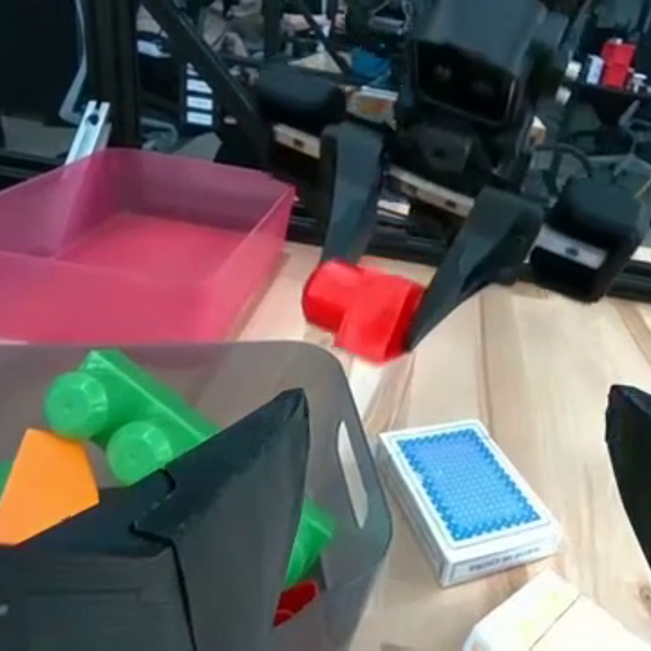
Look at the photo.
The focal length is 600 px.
quick one: does the blue-backed card move right or left to get to the block located at 362,310?

left

The blue-backed card is the goal: which vertical direction on screen gets the block located at 362,310 there?

down

